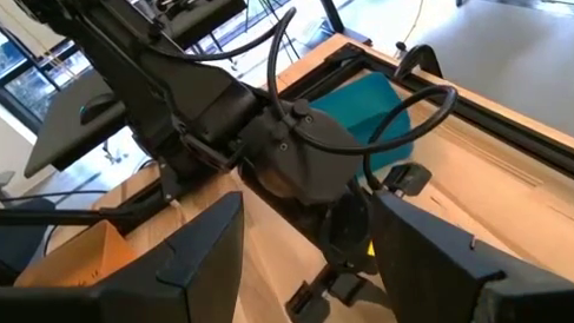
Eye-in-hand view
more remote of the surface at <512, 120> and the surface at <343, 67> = the surface at <343, 67>
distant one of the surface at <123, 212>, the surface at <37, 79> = the surface at <37, 79>
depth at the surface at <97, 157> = 128.3 inches
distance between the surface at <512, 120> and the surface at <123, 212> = 24.0 inches
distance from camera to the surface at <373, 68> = 26.0 inches
